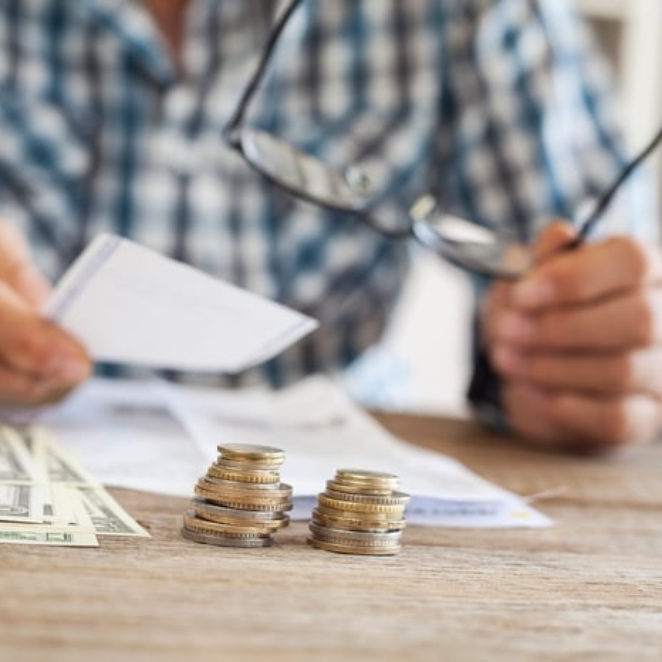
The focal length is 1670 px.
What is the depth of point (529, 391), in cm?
74.9
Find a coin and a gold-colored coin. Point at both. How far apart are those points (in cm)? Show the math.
Coin: at (228, 540), depth ≈ 46.0 cm
Gold-colored coin: at (354, 549), depth ≈ 46.2 cm
Gap across the image ≈ 3.5 cm
Depth gap = 46.2 - 46.0 = 0.2 cm
Distance = √(gap across the image² + depth gap²) = √(3.5² + 0.2²) = 3.5 cm
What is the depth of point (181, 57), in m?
0.97
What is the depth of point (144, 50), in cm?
93.8
